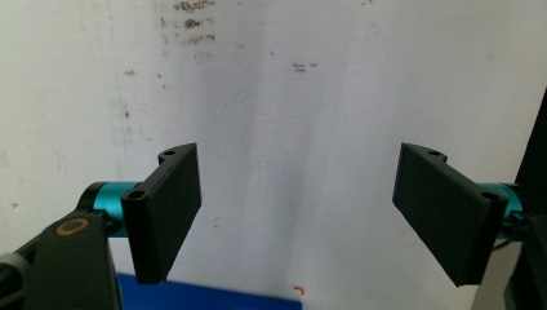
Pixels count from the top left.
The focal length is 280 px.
i need the depth for the spot at pixel <293, 85>
Give it in cm. Digits only.
20.1
Which object has the greater depth, the spot at pixel <409, 85> or the spot at pixel <325, 269>?
spot at pixel <325, 269>
How far does the camera sit from the spot at pixel <76, 218> (cm)? Digits only.
6.8
What depth does the camera see the spot at pixel <198, 229> at (cm)? Digits only.
24.2
How far does the spot at pixel <160, 109> lie from the point of view of this shot (cm)? Digits only.
21.4
